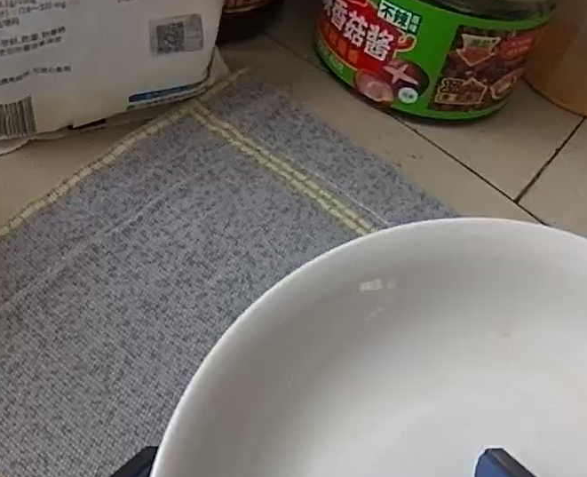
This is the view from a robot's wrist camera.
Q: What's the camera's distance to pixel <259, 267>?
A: 0.213 metres
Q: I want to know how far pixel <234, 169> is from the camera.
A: 0.236 metres
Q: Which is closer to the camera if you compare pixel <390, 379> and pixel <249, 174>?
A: Pixel <390, 379>
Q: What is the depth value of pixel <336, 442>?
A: 0.151 metres
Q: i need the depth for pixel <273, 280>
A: 0.212 metres
